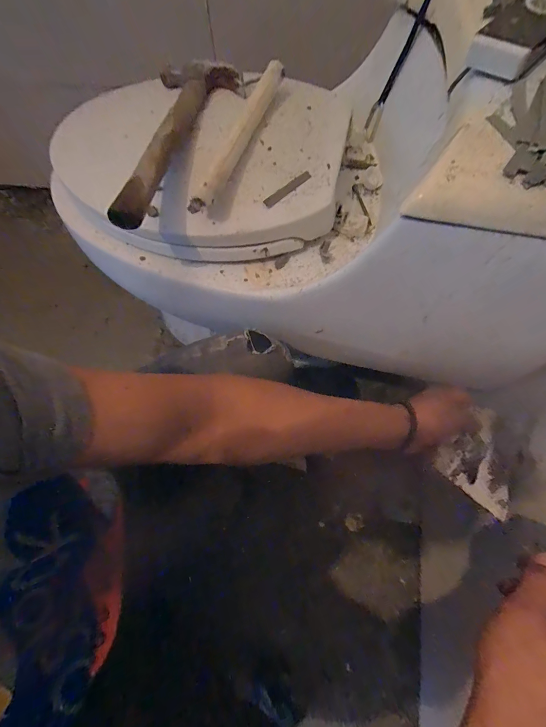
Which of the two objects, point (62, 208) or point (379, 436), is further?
point (62, 208)

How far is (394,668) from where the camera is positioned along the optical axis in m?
0.569

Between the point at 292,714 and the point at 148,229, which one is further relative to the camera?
the point at 292,714

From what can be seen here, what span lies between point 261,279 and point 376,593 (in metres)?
0.647

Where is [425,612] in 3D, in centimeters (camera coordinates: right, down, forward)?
(29.1, 47.5, 59.6)

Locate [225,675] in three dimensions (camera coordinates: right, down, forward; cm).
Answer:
(-8.3, 55.0, 54.9)

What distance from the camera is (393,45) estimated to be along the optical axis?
0.442 metres

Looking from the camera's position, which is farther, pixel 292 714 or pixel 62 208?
pixel 292 714

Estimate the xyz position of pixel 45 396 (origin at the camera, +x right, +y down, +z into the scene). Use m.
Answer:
(-0.141, 0.020, 0.194)

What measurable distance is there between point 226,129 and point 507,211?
1.065 feet

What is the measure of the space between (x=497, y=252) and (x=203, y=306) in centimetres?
35.6

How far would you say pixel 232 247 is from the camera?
0.390 metres

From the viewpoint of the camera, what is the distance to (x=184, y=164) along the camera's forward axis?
37.1 cm

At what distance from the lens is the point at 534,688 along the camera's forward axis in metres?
0.200

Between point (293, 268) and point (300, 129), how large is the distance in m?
0.189

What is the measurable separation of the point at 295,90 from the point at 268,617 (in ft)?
2.962

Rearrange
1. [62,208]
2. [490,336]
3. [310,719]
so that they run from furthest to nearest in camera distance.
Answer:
[310,719] → [62,208] → [490,336]

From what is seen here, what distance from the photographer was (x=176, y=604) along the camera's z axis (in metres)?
0.579

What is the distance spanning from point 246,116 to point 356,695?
925mm

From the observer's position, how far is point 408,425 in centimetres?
35.8

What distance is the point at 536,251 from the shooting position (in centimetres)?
25.5

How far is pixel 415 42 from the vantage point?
16.01 inches

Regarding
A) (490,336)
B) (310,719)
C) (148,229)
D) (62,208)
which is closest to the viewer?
(490,336)
